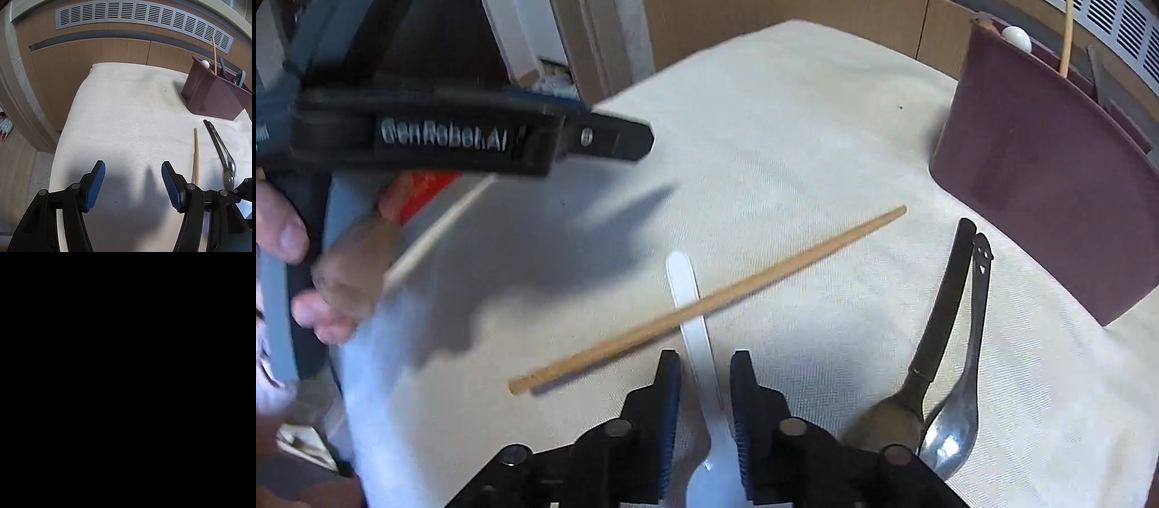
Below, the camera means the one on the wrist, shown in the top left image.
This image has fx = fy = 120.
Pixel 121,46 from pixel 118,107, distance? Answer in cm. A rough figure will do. ~23 cm
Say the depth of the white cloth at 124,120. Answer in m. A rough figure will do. I'd say 0.20 m.
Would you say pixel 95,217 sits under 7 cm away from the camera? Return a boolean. False
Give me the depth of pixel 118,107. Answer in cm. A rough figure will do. Around 22 cm.
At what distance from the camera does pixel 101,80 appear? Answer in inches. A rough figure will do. Estimated at 11 in.
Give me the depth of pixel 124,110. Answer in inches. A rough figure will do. Maybe 9 in.
